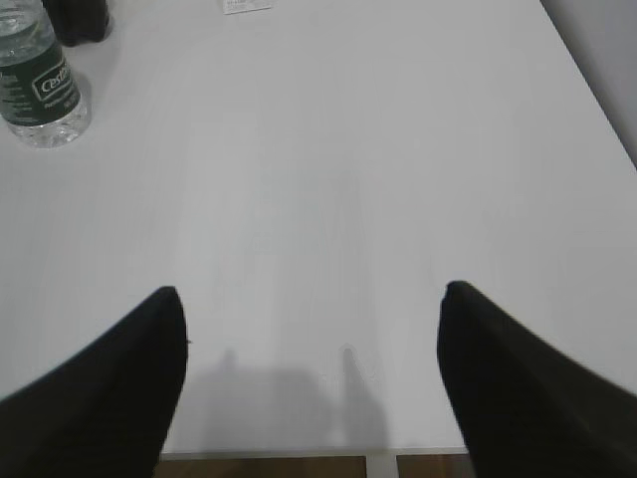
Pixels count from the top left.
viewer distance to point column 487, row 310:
4.0 inches
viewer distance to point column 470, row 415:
4.1 inches
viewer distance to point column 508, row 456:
3.4 inches
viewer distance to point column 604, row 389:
3.0 inches
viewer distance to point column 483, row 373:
3.8 inches
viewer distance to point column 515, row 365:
3.3 inches
